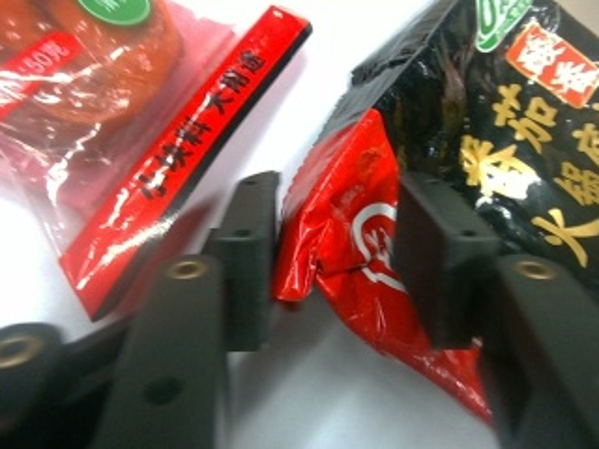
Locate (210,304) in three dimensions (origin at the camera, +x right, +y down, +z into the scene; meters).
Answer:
(-0.014, 0.012, 0.063)

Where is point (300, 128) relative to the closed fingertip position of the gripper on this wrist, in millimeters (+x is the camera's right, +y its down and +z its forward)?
(-7, -26, 21)

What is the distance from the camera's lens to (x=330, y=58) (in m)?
0.141

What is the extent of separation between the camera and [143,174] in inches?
3.77

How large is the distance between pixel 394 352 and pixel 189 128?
0.073 m

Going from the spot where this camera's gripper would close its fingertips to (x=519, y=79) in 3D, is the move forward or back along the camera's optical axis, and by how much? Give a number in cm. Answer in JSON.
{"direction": "forward", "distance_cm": 2.9}

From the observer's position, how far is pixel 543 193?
120mm

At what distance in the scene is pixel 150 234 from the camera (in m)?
0.093

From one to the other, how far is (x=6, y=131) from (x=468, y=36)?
4.95 inches

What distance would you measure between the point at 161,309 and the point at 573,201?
120 mm

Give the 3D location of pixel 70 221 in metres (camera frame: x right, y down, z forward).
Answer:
(-0.048, -0.001, 0.086)

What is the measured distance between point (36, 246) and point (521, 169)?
0.136 m

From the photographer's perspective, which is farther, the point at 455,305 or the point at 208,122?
the point at 208,122

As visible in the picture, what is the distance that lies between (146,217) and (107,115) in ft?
0.087

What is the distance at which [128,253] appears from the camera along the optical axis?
9.0 centimetres

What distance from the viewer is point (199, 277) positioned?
70 mm

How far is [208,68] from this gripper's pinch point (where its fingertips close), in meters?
0.051

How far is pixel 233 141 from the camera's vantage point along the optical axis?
0.121 metres

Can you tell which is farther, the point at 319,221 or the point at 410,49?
the point at 410,49

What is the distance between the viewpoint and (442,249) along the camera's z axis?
72 mm

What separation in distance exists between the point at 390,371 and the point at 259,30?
105 mm

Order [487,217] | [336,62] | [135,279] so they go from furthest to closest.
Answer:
[336,62] > [487,217] > [135,279]

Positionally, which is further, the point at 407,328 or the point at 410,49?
the point at 410,49

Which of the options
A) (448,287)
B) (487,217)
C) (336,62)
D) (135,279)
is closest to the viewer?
(448,287)

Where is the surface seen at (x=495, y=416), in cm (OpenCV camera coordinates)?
(3.3, 3.2, 6.6)

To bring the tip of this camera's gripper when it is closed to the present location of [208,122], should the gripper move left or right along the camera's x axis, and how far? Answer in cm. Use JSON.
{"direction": "left", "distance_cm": 3.1}

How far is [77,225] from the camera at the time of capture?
0.087 meters
